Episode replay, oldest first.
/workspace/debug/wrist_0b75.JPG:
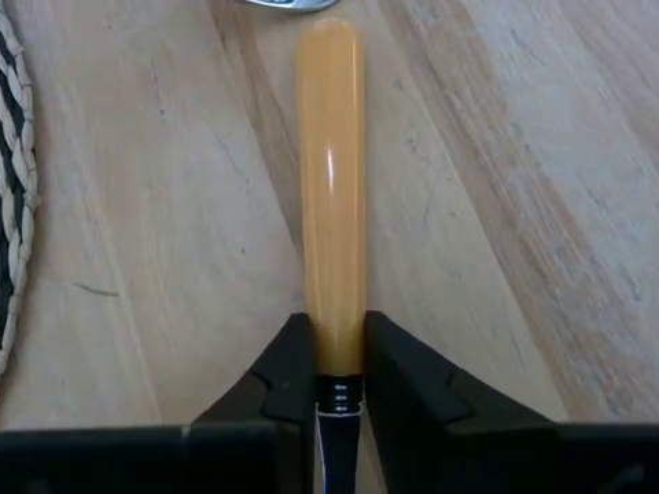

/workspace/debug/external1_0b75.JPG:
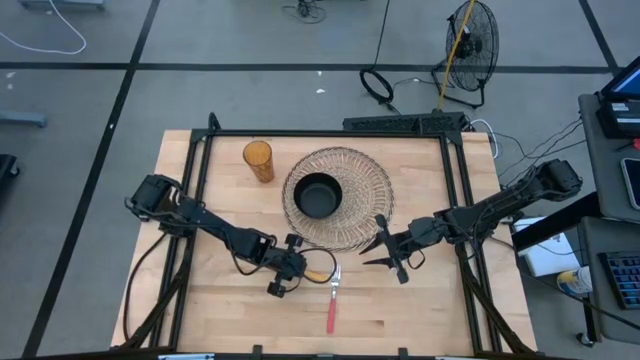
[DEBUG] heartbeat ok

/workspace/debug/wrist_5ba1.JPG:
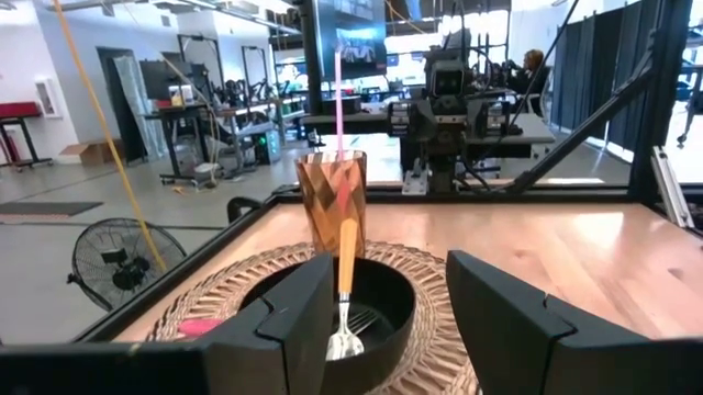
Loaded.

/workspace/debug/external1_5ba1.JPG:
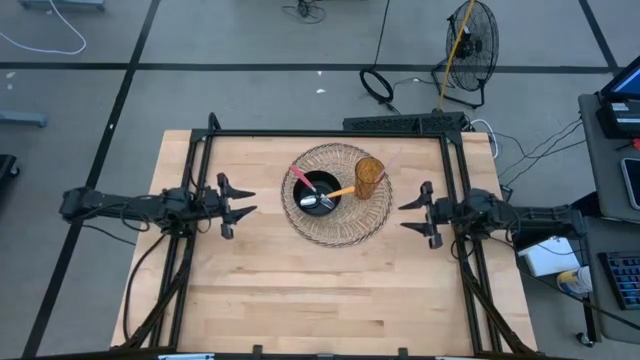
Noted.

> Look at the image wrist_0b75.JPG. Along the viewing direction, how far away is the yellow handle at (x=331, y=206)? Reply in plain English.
The distance from the camera to the yellow handle at (x=331, y=206) is 102 mm.
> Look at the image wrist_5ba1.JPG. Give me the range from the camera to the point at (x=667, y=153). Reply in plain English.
The point at (x=667, y=153) has a depth from the camera of 627 mm.
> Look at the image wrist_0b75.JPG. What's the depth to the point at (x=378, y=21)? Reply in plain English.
Along the camera's viewing axis, the point at (x=378, y=21) is 124 mm out.
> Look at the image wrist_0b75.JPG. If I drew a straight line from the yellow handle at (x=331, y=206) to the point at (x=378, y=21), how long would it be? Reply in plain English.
The Euclidean distance from the yellow handle at (x=331, y=206) to the point at (x=378, y=21) measures 59 mm.
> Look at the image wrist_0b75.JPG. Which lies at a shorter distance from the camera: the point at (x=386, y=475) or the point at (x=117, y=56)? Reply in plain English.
In the comparison between the point at (x=386, y=475) and the point at (x=117, y=56), the closer to the camera is the point at (x=386, y=475).
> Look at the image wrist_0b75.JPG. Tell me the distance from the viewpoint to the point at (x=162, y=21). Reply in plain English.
The point at (x=162, y=21) has a depth from the camera of 125 mm.
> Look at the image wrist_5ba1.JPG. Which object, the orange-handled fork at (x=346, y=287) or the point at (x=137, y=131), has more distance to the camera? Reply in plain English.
Given the orange-handled fork at (x=346, y=287) and the point at (x=137, y=131), the farther one from the lens is the point at (x=137, y=131).
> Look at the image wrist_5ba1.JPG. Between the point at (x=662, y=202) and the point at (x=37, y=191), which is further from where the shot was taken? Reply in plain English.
From the camera's viewpoint, the farther of the point at (x=37, y=191) and the point at (x=662, y=202) is the point at (x=37, y=191).
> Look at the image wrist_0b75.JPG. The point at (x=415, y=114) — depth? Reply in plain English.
The scene depth at the point at (x=415, y=114) is 119 mm.
